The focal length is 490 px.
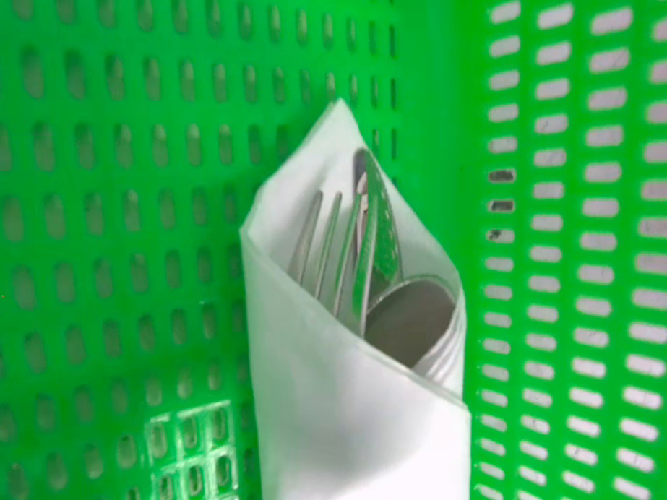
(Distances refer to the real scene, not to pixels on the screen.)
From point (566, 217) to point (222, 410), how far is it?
94 millimetres

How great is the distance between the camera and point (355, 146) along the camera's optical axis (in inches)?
4.81

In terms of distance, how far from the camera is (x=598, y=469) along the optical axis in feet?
0.381

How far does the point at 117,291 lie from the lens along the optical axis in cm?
10.4

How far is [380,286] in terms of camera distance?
0.123 m

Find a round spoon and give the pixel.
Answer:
(407, 319)

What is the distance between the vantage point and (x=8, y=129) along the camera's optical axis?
9.3cm

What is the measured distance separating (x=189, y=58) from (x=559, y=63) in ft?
0.269

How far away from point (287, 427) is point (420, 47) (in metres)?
0.098

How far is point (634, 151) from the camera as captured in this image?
10.4 centimetres

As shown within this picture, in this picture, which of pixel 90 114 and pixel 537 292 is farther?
pixel 537 292

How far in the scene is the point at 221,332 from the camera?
0.116 m

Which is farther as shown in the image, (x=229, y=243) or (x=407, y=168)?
(x=407, y=168)

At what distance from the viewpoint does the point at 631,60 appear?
0.338 feet

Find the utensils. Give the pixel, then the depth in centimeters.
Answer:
[362,261], 11.8 centimeters

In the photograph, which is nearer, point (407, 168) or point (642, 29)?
point (642, 29)

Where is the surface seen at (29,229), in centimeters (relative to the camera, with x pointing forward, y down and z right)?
(9.6, -0.3, -5.8)

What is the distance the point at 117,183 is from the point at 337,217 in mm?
48

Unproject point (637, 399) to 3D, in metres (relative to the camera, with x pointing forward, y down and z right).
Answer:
(0.108, 0.032, 0.070)
